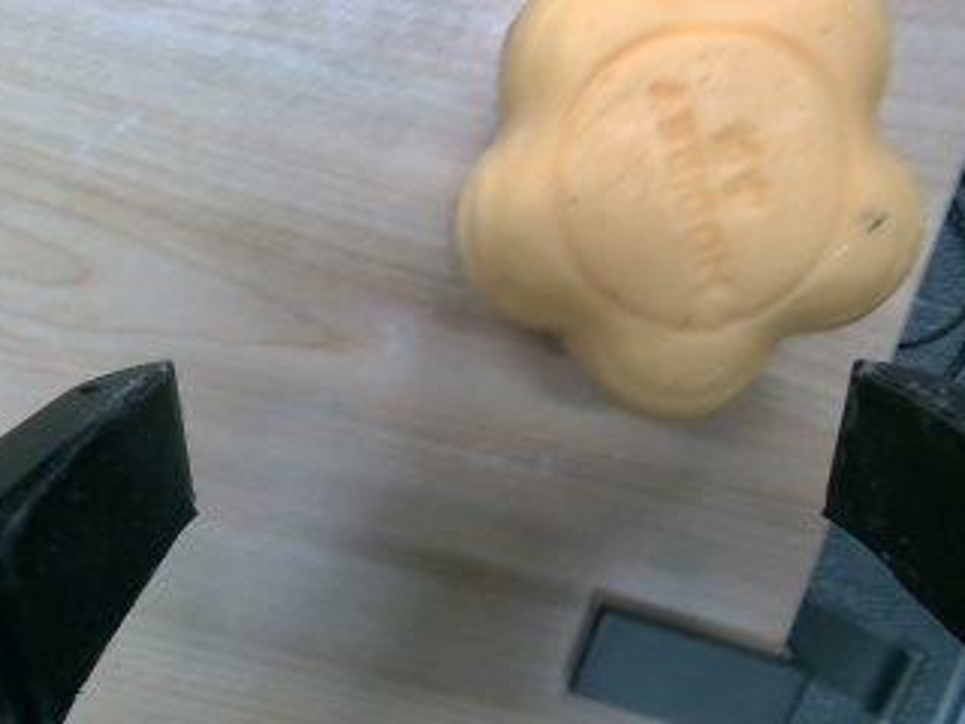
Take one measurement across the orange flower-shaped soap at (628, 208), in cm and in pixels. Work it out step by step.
True size ≈ 5.9 cm
Opposite edges: (459, 208), (918, 208)
Size in pixels = 918 - 459 = 459 px
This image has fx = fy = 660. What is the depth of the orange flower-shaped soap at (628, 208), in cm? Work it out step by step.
Distance = focal length * true size / size in pixels = 660 * 5.9 / 459 = 8.5 cm
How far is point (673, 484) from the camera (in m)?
0.126
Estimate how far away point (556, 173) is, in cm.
8.3
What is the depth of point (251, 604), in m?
0.135
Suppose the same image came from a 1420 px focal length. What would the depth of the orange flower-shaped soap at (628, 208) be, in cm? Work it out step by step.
Distance = focal length * true size / size in pixels = 1420 * 5.9 / 459 = 18.3 cm
